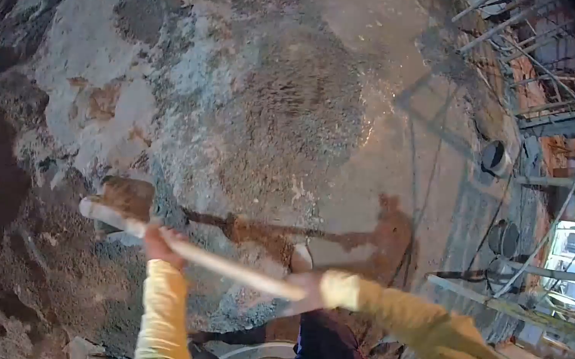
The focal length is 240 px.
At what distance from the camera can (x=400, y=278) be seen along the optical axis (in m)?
1.148

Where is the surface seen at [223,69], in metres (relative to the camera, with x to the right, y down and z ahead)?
(-0.203, -0.373, 0.701)

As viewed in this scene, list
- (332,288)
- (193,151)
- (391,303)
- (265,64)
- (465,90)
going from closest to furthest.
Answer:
(391,303) → (332,288) → (193,151) → (265,64) → (465,90)

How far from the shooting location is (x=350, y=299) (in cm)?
37.3

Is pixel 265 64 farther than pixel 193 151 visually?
Yes

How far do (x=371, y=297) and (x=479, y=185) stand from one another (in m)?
1.585

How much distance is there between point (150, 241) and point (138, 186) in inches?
9.11

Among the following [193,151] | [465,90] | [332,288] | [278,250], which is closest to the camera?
[332,288]

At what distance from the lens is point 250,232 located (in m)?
0.814

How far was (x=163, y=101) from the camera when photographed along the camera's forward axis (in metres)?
0.841

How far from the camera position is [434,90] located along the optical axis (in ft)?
4.278

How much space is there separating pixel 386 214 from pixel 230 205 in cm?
82.7

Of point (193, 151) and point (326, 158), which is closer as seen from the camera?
point (193, 151)

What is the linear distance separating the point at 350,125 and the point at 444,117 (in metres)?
0.790

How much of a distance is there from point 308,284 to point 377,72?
1.255 meters

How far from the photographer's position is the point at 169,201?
86.4 cm

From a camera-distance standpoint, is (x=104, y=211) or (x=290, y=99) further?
(x=290, y=99)

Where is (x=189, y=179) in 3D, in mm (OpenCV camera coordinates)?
(-304, -5, 688)

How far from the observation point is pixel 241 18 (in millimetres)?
925

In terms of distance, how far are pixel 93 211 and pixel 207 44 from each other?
26.78 inches

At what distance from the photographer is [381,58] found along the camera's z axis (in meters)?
1.219

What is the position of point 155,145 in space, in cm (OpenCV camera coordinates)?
(-49.1, -13.9, 77.8)

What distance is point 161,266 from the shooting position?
1.240 ft
